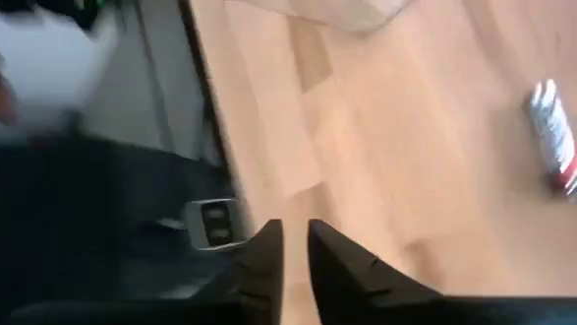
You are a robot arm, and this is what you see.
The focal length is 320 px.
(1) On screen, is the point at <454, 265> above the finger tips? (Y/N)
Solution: N.
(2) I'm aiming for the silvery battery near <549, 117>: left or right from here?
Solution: Right.
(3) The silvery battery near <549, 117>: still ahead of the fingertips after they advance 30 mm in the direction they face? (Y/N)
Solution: Y.
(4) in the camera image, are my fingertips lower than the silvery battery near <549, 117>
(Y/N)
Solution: Y.
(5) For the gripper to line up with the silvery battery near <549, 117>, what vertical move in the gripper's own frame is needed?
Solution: Up 30 mm.
